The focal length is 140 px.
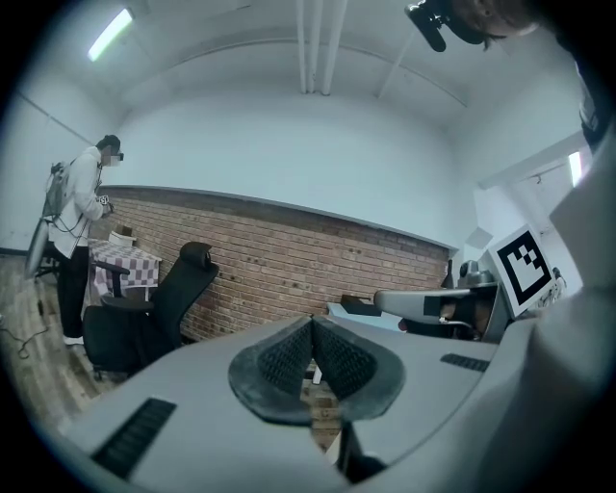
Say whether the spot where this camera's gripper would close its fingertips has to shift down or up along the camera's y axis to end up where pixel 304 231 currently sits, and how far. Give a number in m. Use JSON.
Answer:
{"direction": "up", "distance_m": 0.156}

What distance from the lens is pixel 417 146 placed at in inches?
45.28

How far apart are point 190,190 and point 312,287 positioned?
1336mm

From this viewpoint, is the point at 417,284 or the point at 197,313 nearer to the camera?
the point at 197,313

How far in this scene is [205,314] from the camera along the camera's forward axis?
3.408 feet

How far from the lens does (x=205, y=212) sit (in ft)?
3.68

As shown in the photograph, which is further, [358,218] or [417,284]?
[417,284]

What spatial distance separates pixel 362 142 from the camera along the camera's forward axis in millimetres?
1109

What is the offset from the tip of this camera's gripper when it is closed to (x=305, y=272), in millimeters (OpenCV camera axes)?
(-36, 162, 1012)

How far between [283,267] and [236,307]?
523 millimetres

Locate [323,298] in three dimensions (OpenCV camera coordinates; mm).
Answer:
(117, 433, 1109)

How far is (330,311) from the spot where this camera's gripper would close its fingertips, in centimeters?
97.0

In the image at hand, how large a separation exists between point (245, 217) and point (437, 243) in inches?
67.84

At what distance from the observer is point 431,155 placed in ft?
3.79

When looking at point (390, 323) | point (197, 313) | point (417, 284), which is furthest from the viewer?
point (417, 284)

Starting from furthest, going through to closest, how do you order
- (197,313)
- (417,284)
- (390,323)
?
(417,284) > (197,313) > (390,323)

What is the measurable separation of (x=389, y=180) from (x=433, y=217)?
54.6cm

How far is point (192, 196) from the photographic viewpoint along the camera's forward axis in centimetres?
112.5

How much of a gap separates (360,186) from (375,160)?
0.33 m

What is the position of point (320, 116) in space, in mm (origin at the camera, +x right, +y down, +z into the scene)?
(103, -1218, 1115)

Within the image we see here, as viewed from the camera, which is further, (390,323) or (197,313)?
(197,313)

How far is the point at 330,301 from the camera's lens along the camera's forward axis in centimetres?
110.9

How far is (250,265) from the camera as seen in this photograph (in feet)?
3.62

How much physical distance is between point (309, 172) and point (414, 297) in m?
1.11

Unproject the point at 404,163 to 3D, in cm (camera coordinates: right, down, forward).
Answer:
(89.3, -76.1, 111.6)

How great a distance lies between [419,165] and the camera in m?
1.13

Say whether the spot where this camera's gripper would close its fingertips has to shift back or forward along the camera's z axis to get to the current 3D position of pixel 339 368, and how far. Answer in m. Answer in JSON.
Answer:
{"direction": "back", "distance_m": 0.036}
